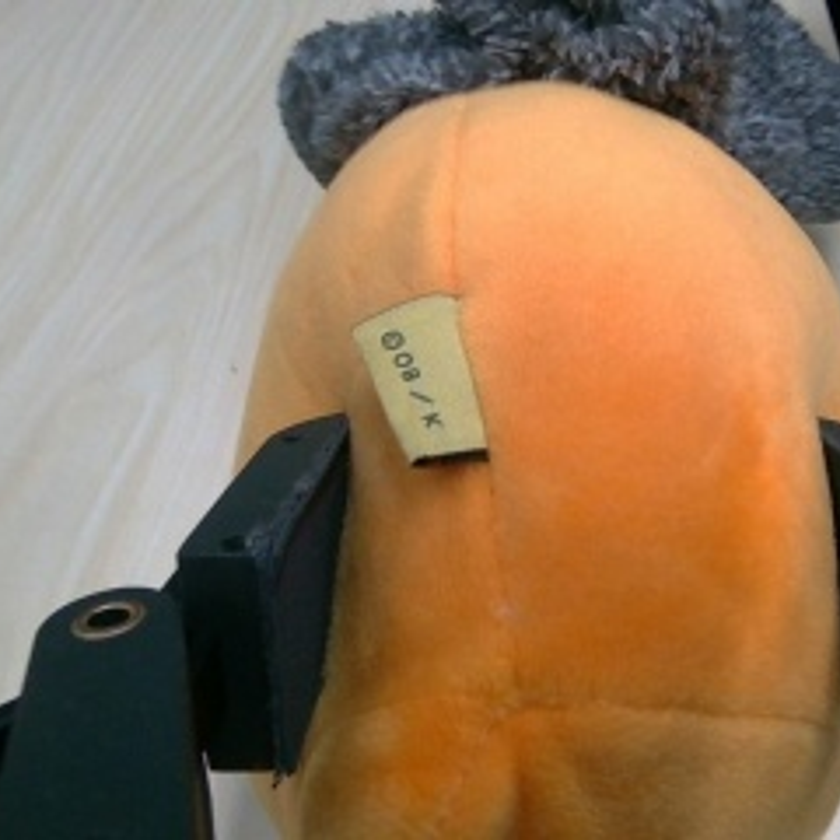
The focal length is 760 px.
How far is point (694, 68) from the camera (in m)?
0.14
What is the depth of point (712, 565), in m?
0.08
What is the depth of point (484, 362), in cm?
8.0
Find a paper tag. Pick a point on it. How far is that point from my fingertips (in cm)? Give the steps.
Where the fingertips would meet: at (568, 470), depth ≈ 11.4 cm
Paper tag: at (421, 383), depth ≈ 8.0 cm
Ahead = object depth - fingertip depth = 8.0 - 11.4 = -3.4 cm
Right of the fingertips ≈ -1.8 cm
Down from the fingertips ≈ -1.1 cm
Distance = √(ahead² + right² + down²) = √((-3.4)² + (-1.8)² + (-1.1)²) = 4.0 cm
